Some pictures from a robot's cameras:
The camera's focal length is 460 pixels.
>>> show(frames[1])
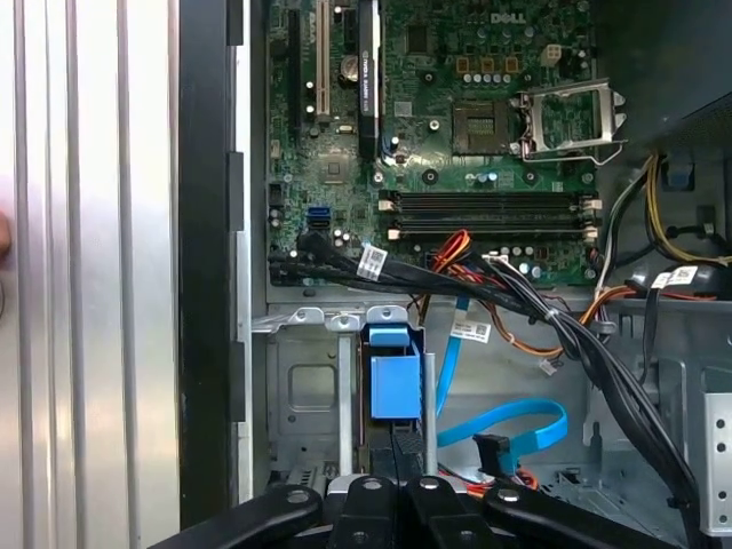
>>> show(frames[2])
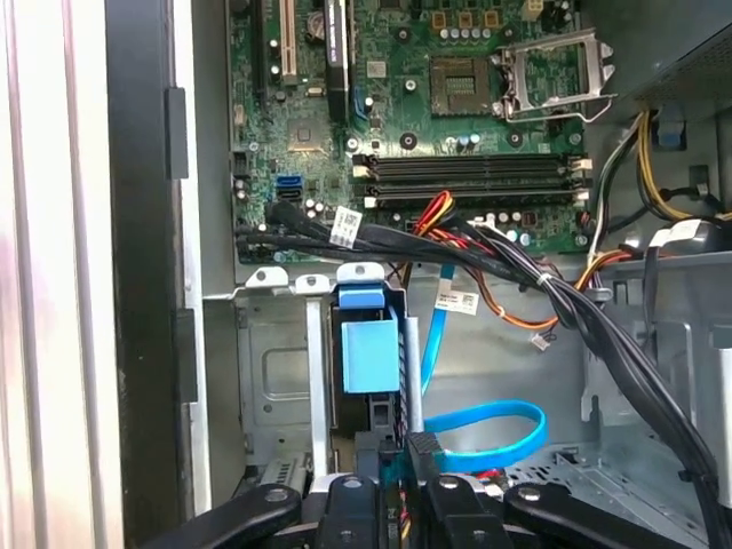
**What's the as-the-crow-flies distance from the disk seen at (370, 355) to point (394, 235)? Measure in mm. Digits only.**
85

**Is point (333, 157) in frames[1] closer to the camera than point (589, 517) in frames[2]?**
No

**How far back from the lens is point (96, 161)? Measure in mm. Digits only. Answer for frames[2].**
319

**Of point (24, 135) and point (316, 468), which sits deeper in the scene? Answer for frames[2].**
point (24, 135)

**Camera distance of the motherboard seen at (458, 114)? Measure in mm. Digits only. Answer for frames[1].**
337

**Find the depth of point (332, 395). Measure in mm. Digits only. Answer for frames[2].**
171

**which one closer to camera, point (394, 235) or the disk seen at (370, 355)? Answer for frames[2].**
disk seen at (370, 355)

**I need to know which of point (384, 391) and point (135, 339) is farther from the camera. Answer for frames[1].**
point (135, 339)

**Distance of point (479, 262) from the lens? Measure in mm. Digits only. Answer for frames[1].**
290

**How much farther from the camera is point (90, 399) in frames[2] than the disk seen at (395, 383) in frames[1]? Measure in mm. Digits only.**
123

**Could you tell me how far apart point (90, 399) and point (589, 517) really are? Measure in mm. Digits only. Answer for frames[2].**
326

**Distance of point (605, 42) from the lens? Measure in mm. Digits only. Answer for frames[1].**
334

